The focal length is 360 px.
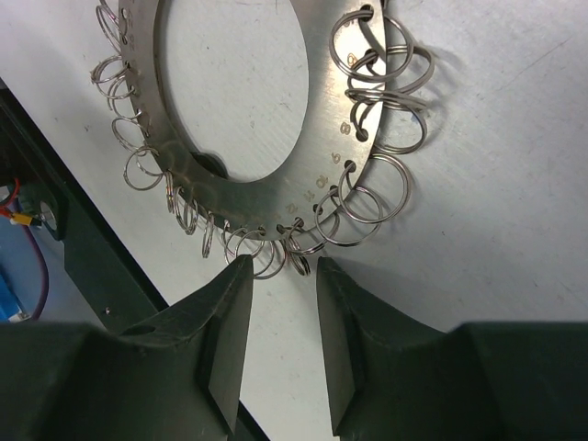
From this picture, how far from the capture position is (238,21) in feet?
0.45

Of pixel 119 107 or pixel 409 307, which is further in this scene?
pixel 119 107

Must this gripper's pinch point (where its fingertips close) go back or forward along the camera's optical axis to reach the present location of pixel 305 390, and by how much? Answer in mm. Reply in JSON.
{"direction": "forward", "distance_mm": 46}

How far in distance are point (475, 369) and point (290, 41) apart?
12.1cm

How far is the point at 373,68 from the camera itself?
10.8cm

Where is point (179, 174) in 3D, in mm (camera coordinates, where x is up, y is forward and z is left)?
(23, 184, 57)

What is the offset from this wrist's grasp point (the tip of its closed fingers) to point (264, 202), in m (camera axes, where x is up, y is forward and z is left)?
(0.026, 0.004, 0.009)

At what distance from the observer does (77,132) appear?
0.26 meters

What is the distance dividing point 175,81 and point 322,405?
180 mm

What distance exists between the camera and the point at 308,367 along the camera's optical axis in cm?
18.5

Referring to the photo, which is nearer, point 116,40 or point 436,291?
point 436,291

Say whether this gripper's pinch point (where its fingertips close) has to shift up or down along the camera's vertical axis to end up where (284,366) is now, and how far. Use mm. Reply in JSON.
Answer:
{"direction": "down", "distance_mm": 62}

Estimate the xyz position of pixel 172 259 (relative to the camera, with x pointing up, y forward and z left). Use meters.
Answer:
(-0.026, 0.237, 0.079)

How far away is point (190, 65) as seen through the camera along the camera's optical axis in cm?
16.1

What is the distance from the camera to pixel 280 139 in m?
0.14

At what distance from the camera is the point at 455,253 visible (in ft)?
0.38

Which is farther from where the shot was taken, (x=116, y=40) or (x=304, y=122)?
(x=116, y=40)

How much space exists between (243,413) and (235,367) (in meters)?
0.18

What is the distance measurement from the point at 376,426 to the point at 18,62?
1.169 ft

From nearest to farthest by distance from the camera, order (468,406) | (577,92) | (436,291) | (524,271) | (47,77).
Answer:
(468,406)
(577,92)
(524,271)
(436,291)
(47,77)

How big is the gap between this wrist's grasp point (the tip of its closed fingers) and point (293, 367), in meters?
0.07

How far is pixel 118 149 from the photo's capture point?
23.0 cm

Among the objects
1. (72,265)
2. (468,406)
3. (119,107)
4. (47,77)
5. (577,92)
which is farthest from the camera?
(72,265)

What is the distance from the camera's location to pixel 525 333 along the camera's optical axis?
33 millimetres

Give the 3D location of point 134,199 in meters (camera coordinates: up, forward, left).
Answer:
(0.013, 0.240, 0.105)

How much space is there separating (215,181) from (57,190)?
22.8 cm

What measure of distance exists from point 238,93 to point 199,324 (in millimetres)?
103
